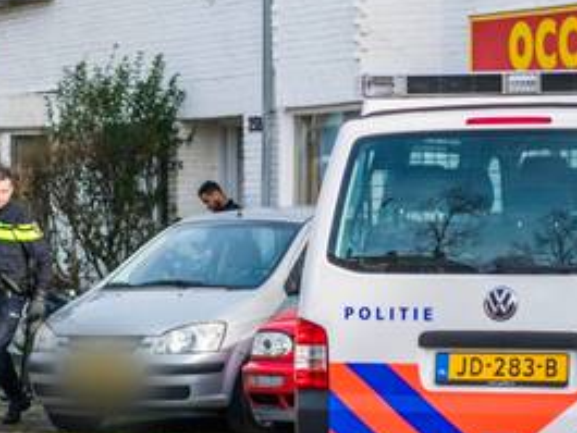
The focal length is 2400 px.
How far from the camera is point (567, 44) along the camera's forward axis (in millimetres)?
18891

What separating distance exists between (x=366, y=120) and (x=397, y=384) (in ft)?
3.56

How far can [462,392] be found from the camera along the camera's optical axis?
9.33m

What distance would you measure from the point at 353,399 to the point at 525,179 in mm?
1090

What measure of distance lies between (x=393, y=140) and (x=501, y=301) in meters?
0.82

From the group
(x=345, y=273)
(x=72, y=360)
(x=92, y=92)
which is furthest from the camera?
(x=92, y=92)

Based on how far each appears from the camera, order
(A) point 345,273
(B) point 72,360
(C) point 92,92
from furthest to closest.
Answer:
(C) point 92,92 → (B) point 72,360 → (A) point 345,273

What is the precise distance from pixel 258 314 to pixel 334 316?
6352mm

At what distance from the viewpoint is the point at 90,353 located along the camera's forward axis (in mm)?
15823

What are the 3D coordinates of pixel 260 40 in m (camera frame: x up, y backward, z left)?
(1.64, -22.44, 0.27)

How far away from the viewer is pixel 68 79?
25.0 m

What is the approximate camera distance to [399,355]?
9.43 metres

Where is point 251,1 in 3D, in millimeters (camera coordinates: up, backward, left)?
(2014, -22589, 349)

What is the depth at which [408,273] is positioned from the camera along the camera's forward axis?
9.48m

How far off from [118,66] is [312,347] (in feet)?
50.7

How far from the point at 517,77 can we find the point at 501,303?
1.05 m

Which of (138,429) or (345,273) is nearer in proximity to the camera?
(345,273)

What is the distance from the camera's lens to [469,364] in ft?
30.7

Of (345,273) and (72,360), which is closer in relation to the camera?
(345,273)

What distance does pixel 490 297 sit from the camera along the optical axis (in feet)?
30.6

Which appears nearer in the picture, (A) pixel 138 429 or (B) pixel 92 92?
(A) pixel 138 429

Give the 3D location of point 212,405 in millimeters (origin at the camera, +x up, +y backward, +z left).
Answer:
(-1238, -15698, 496)

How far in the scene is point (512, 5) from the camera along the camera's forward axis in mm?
19631
